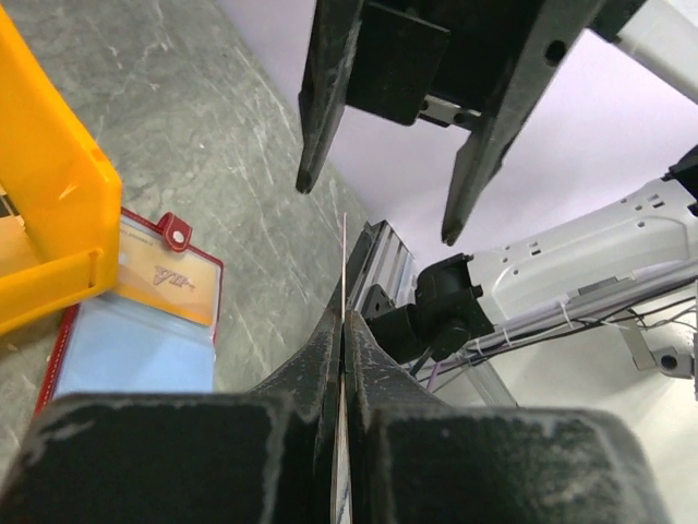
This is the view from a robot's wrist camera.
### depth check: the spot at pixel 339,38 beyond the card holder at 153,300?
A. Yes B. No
B. No

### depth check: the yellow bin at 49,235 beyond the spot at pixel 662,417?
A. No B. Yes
A. No

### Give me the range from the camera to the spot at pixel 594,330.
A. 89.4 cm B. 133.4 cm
A. 89.4 cm

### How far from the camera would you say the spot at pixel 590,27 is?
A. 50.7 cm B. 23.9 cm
B. 23.9 cm

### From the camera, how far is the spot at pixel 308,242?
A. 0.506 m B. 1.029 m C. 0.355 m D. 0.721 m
A. 0.506 m

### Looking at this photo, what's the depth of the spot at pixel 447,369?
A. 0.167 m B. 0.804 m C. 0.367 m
B. 0.804 m

